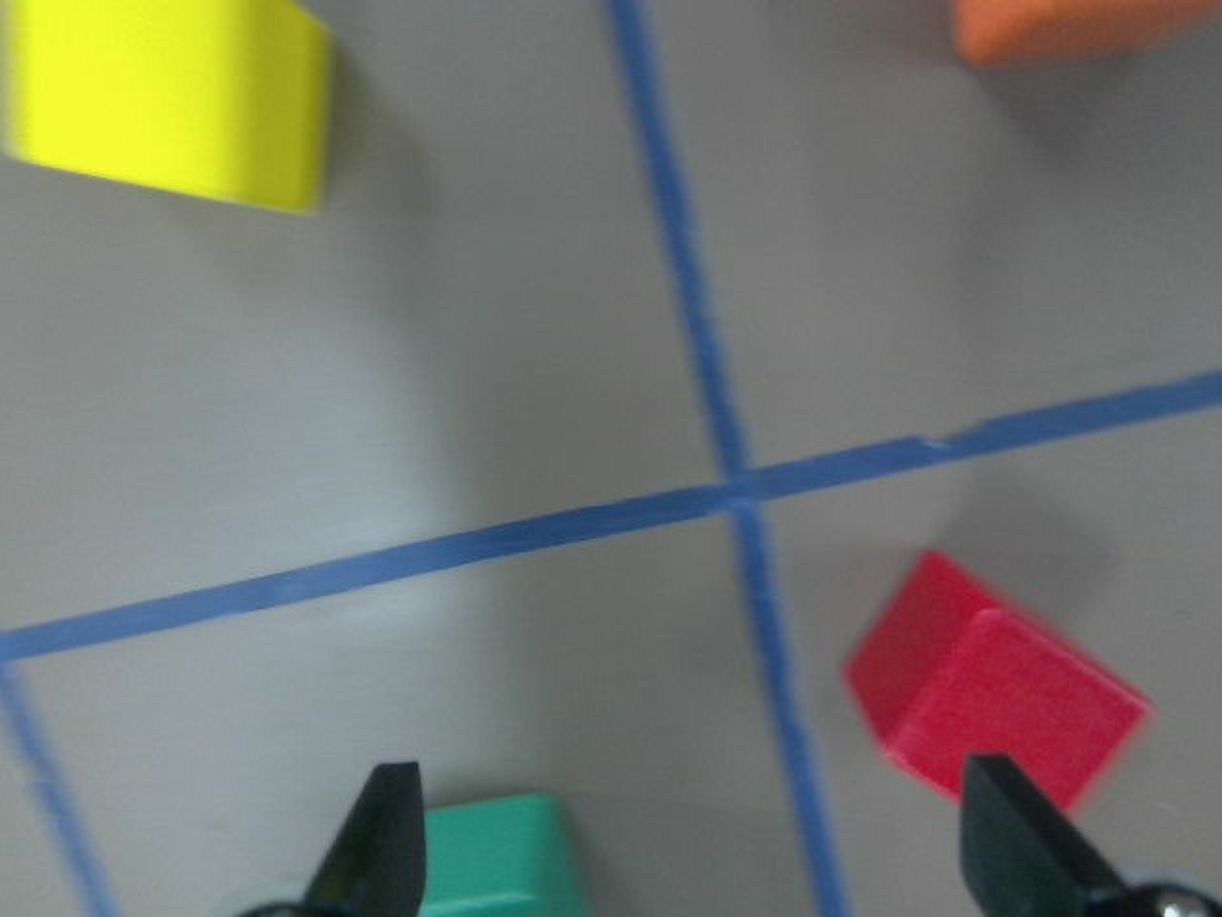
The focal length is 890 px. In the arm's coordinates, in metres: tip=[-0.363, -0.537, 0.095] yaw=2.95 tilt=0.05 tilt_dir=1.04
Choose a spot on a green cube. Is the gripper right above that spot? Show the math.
Green cube: pixel (499, 851)
Going straight down, the gripper lands at: (665, 597)
Offset right in the image ≈ -0.049 m
Offset up in the image ≈ -0.067 m
Image right, in the arm's axes = (cos(yaw), sin(yaw)) = (cos(2.95), sin(2.95)) = (-0.982, 0.190)
Image up, in the arm's axes = (-sin(yaw), cos(yaw)) = (-0.190, -0.982)
Move = offset right × image right + offset up × image up = -0.049 × (-0.982, 0.190) + (-0.067) × (-0.190, -0.982) = (0.061, 0.056) m
New position = tip + move = (-0.363, -0.537) + (0.061, 0.056) = (-0.302, -0.481) m
Distance to move = √(0.061² + 0.056²) = 0.083 m
Lined up (within 0.02 m)? 0.083 ≥ 0.02, so no
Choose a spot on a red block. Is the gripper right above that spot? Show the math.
Red block: pixel (957, 677)
Going straight down, the gripper lands at: (665, 597)
Offset right in the image ≈ 0.071 m
Offset up in the image ≈ -0.007 m
Image right, in the arm's axes = (cos(yaw), sin(yaw)) = (cos(2.95), sin(2.95)) = (-0.982, 0.190)
Image up, in the arm's axes = (-sin(yaw), cos(yaw)) = (-0.190, -0.982)
Move = offset right × image right + offset up × image up = 0.071 × (-0.982, 0.190) + (-0.007) × (-0.190, -0.982) = (-0.068, 0.020) m
New position = tip + move = (-0.363, -0.537) + (-0.068, 0.020) = (-0.431, -0.517) m
Distance to move = √((-0.068)² + 0.020²) = 0.071 m
Lined up (within 0.02 m)? 0.071 ≥ 0.02, so no
